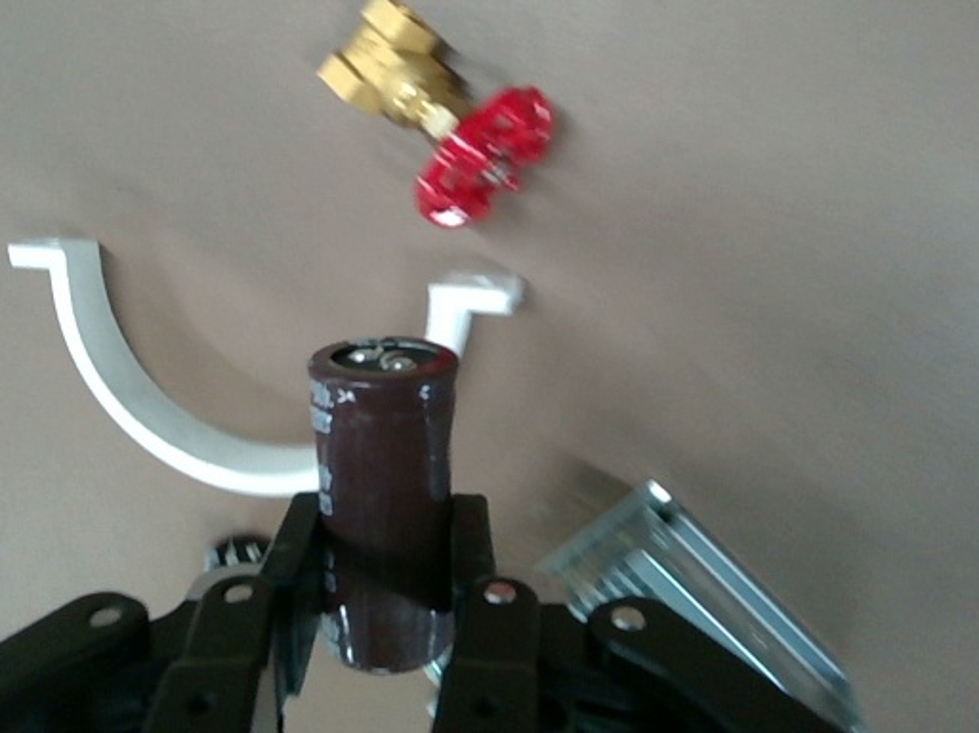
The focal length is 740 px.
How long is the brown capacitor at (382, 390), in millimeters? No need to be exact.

65

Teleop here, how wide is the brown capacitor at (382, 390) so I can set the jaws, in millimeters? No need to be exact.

25

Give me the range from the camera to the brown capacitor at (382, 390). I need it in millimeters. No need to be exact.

133

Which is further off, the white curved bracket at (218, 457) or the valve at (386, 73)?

white curved bracket

